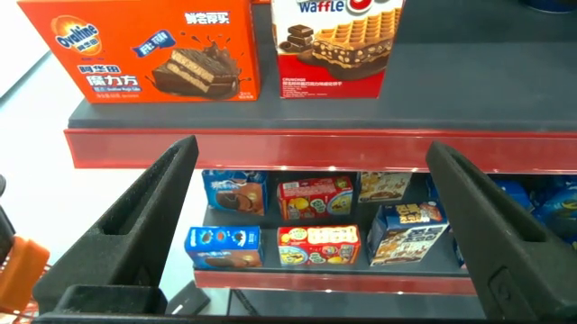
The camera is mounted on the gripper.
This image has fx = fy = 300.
In three-dimensional space, how far apart are the point at x=335, y=210 and the point at x=131, y=91?
Roughly 454 mm.

Is it the case that the point at x=335, y=210 lies farther from the camera than the point at x=131, y=91? Answer yes or no.
Yes.

How far off is the point at x=250, y=186 from whoever took this picture?
Roughly 603 mm.

How far is the point at x=60, y=42 from where the picture was taken?
Roughly 249 mm.

When you look at this photo, can you tell me which of the two, the point at x=305, y=286 or the point at x=215, y=53, is positioned farther away from the camera that took it?
The point at x=305, y=286.

Say how far the point at x=331, y=20 is from the point at x=305, y=286.
Roughly 513 mm.

If I drew a straight line from the point at x=215, y=53 to the point at x=60, y=42, how long would it be?
Roughly 129 mm.

Let me know the depth of the point at x=331, y=20.
Roughly 225 mm.

